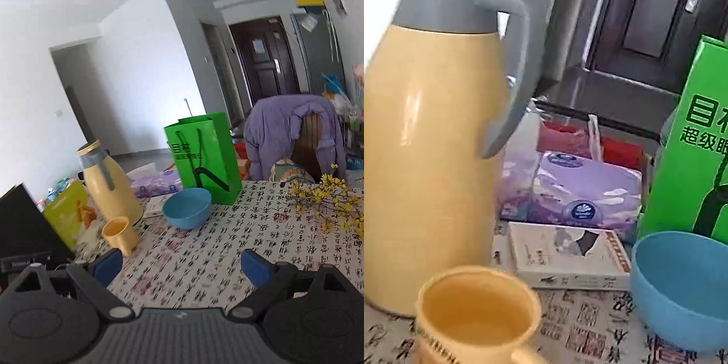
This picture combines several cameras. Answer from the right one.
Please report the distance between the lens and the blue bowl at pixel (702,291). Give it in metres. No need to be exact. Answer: 0.51 m
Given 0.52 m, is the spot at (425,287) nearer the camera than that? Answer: yes
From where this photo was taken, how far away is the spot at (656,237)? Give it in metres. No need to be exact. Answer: 0.51 m
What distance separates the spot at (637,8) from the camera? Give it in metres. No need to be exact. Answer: 4.51 m
